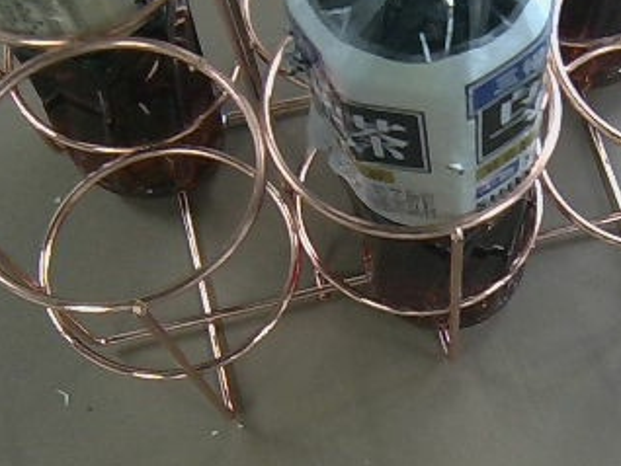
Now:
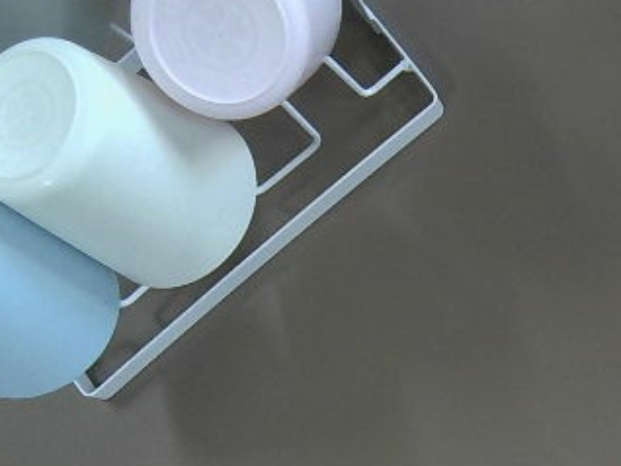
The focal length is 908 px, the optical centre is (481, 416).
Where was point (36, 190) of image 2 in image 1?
out of view
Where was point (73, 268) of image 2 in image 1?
out of view
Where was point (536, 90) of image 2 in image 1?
out of view
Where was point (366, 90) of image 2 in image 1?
out of view
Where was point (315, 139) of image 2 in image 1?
out of view
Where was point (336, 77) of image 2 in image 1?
out of view
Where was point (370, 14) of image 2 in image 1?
out of view
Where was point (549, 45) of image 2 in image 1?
out of view
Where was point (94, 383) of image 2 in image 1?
out of view
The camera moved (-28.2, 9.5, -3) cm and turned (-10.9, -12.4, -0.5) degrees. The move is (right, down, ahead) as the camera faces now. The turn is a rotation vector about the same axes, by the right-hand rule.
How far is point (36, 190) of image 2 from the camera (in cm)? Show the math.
In image 1: out of view, so can't triangulate
Estimated depth ~ 29.7 cm
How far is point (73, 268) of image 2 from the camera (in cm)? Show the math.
In image 1: out of view, so can't triangulate
Estimated depth ~ 34.8 cm
